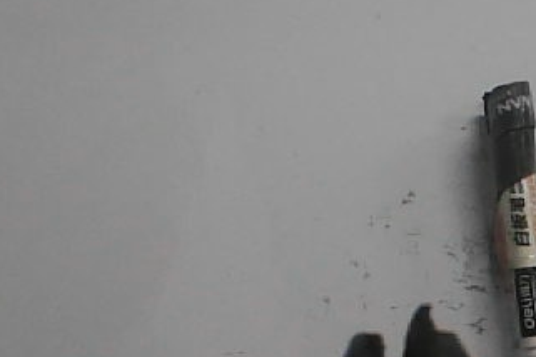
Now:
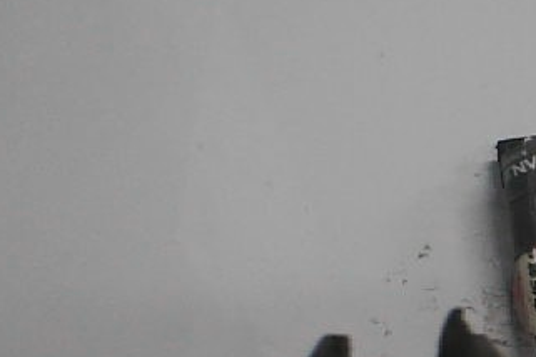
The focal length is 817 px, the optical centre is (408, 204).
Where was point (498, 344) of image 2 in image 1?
[477, 290]
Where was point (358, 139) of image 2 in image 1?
[349, 91]
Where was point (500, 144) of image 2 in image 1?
[486, 95]
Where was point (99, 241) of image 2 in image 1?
[87, 176]
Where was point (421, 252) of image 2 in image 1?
[405, 199]
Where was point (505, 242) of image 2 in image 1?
[488, 190]
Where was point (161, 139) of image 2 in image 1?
[159, 84]
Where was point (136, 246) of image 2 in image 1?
[123, 183]
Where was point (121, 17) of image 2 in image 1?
out of view
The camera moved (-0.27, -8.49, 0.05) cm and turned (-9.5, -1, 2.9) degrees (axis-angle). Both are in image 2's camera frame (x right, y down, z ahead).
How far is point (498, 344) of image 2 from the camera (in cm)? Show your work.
Same point in image 1: (477, 290)
Lens distortion: small
Corrected for the turn = (477, 290) rotated by (9.5, 1, -2.9) degrees = (492, 150)
Disparity in y = 150 - 344 = -194 px
Pixels from centre = 150 - 204 = -54 px
Depth = (focal length * move down - pixels from centre * move ahead) / disparity = (817 * (-8.49) - (-54) * 0.05) / (-194) = (-6936.33 - (-2.7)) / (-194) = -6933.63 / (-194) = 35.7 cm
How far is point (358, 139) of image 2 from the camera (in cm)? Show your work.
Same point in image 1: (349, 91)
Lens distortion: small
Corrected for the turn = (349, 91) rotated by (9.5, 1, -2.9) degrees = (352, -48)
Disparity in y = -48 - 139 = -187 px
Pixels from centre = -48 - 204 = -252 px
Depth = (focal length * move down - pixels from centre * move ahead) / disparity = (817 * (-8.49) - (-252) * 0.05) / (-187) = (-6936.33 - (-12.6)) / (-187) = -6923.73 / (-187) = 37.0 cm
